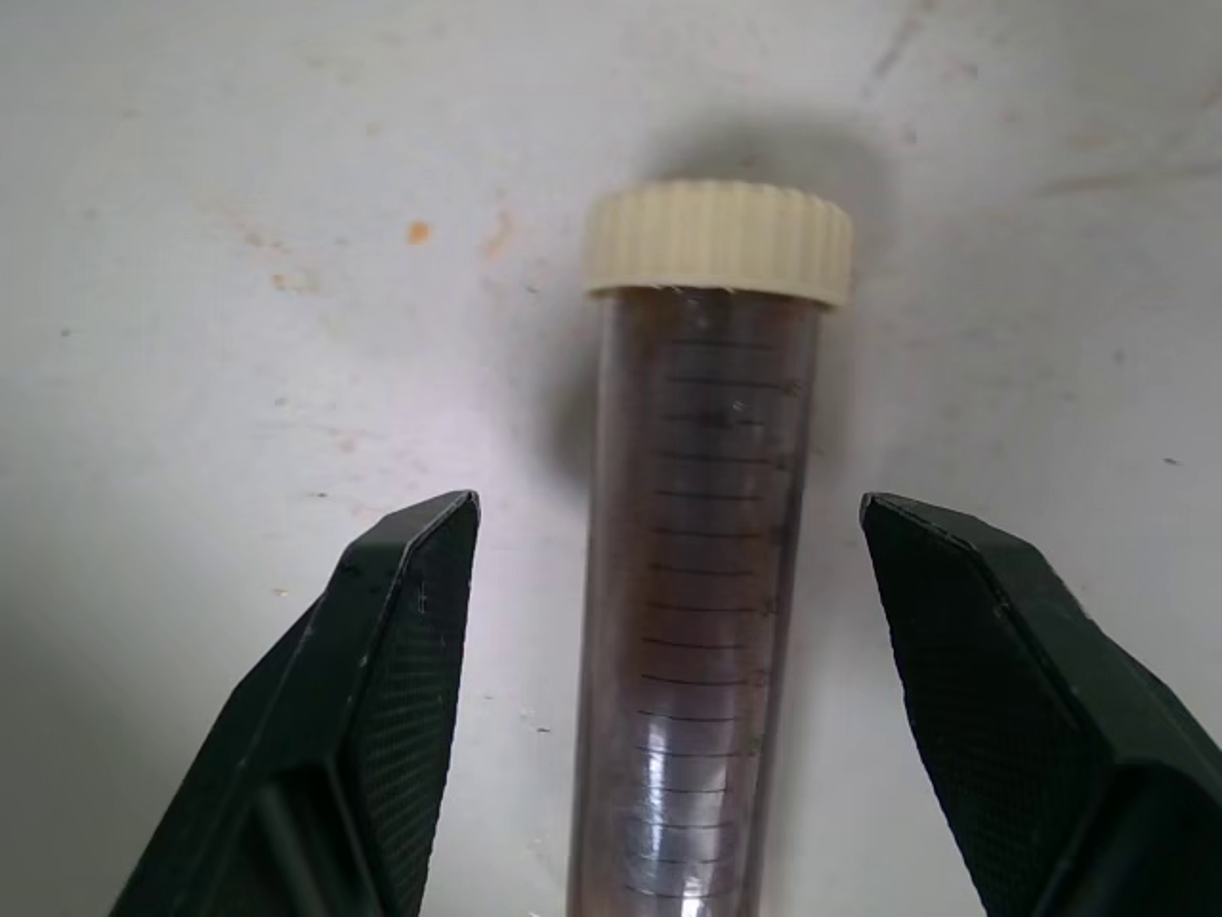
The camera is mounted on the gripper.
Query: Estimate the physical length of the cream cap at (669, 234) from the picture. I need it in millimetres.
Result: 32 millimetres
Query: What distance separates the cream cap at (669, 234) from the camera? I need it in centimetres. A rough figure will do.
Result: 9 centimetres
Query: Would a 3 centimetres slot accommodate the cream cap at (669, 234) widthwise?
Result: yes
